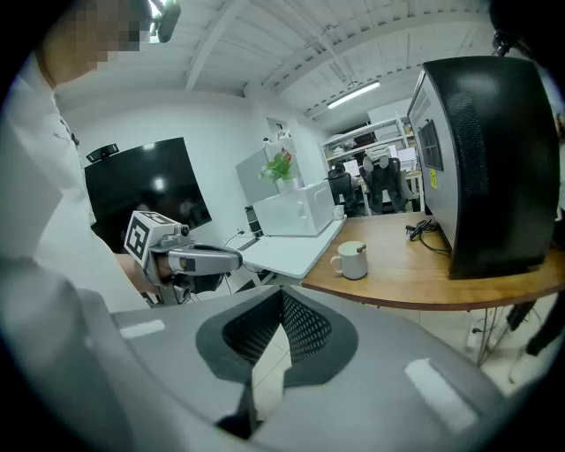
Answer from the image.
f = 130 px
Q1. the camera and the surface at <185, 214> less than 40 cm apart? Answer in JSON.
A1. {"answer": false}

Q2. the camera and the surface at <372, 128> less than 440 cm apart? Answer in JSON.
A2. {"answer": true}

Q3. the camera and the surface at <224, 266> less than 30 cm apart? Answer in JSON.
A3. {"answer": true}

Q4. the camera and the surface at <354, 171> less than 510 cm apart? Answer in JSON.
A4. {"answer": true}

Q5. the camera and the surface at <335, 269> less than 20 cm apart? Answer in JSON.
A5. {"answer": false}

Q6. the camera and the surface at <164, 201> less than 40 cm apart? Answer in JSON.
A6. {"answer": false}

